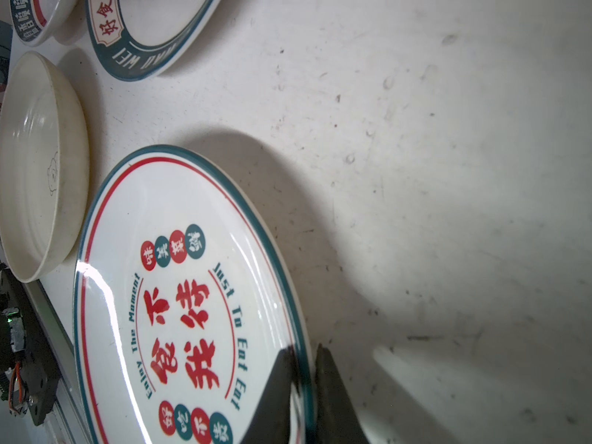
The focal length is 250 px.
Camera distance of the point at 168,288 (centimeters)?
15.2
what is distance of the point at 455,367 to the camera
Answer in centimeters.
8.0
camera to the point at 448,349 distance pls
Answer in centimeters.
8.1
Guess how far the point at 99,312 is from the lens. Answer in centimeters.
19.0
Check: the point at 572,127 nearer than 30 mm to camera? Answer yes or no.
No
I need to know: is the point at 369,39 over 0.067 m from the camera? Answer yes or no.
Yes
